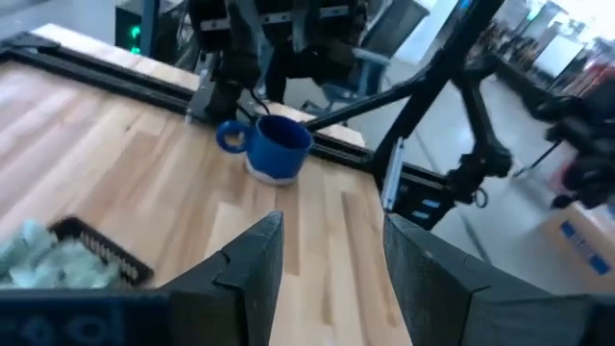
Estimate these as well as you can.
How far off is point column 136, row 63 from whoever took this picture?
67 cm
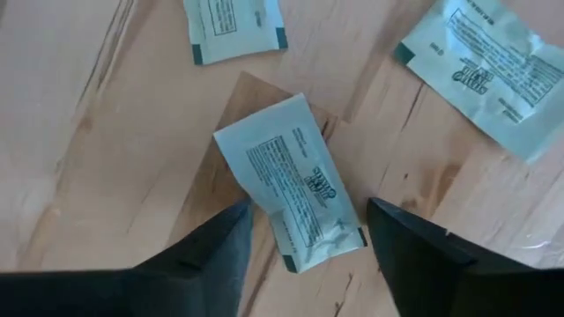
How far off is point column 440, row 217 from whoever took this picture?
10 cm
